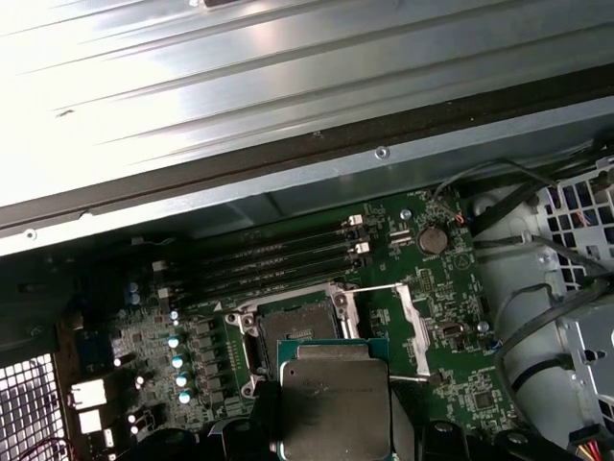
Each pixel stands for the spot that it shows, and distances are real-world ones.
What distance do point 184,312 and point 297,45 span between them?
23.8cm

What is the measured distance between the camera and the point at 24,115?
12.70 inches

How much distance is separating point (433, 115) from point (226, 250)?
7.59 inches

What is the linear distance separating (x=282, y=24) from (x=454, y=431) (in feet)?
1.07

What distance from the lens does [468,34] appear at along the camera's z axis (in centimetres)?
31.5

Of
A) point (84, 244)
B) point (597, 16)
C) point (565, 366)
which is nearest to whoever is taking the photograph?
point (84, 244)

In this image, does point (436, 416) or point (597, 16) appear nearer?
point (436, 416)

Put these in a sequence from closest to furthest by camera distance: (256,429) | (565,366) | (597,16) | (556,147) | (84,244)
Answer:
(256,429)
(84,244)
(556,147)
(565,366)
(597,16)

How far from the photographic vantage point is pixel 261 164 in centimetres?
14.2

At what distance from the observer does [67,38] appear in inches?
12.84

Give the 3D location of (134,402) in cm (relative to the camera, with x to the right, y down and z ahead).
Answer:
(-13.0, 12.6, 28.3)

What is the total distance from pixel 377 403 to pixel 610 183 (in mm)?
198

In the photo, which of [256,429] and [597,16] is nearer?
[256,429]

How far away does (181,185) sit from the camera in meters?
0.14

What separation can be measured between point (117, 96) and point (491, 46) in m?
0.32

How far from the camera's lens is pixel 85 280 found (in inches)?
11.47

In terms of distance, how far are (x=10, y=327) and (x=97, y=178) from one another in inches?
5.91

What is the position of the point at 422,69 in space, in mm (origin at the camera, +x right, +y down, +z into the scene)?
(97, -139, 315)

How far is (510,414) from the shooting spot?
0.901 ft

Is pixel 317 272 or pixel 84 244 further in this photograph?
pixel 317 272

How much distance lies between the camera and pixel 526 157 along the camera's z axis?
26.3 centimetres

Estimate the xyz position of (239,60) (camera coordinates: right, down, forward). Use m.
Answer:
(-0.058, -0.149, 0.321)

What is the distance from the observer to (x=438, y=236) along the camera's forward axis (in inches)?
11.07
